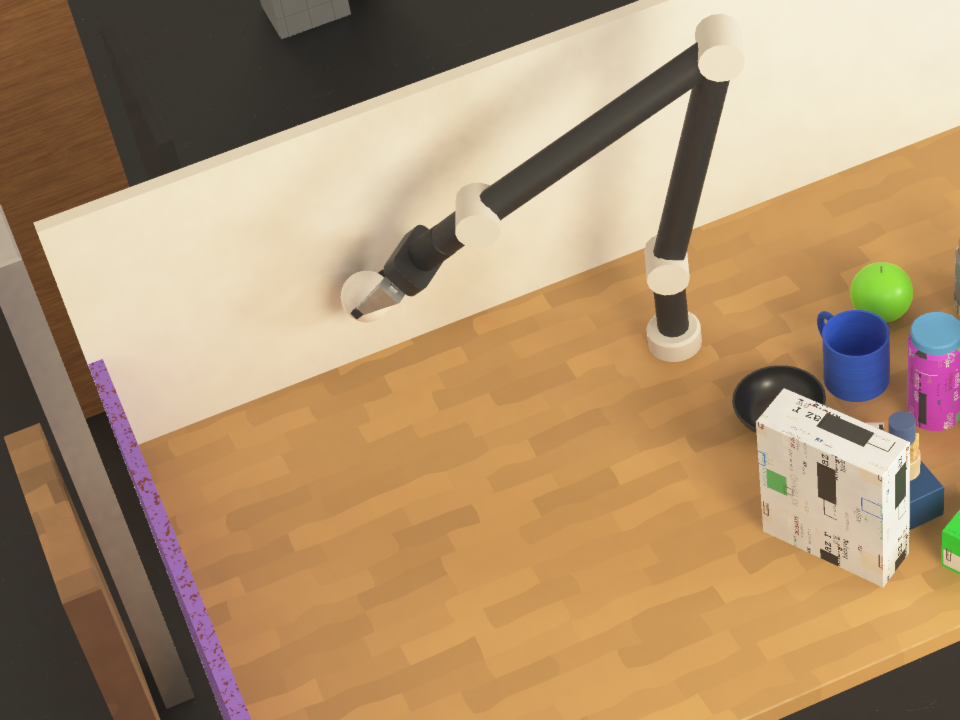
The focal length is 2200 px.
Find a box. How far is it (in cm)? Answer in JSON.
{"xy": [834, 486], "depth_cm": 250.7}
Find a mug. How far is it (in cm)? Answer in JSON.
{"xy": [855, 354], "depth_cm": 283.8}
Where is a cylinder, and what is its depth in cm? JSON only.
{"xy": [902, 425], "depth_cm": 256.9}
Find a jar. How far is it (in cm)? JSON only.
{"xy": [934, 371], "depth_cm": 265.1}
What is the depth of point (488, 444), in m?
2.822
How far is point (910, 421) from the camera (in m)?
2.571
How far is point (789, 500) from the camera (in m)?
2.583
